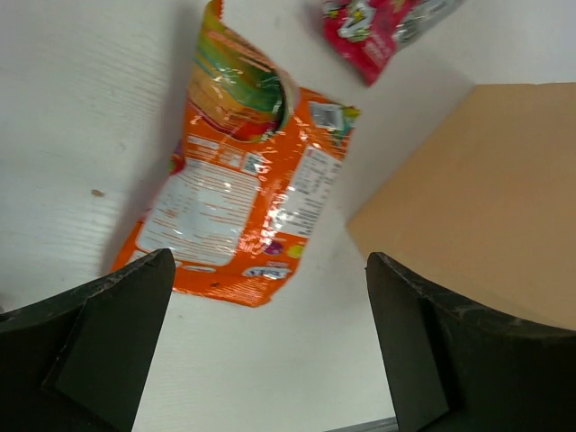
When the spot at pixel column 189, row 113 and the spot at pixel column 310, row 216 are compared by camera distance, the farther is the spot at pixel column 310, row 216.
When the spot at pixel column 441, row 374 and the spot at pixel column 259, row 245 are compared by camera distance, the farther is the spot at pixel column 259, row 245.
When the spot at pixel column 25, row 330 and the spot at pixel column 256, row 400 are compared by camera distance, the farther is the spot at pixel column 256, row 400.
The spot at pixel column 30, row 313 has a depth from the camera of 8cm.
In the real scene, the spot at pixel column 441, row 374 and the spot at pixel column 259, row 245 are separated by 15cm, point to point.
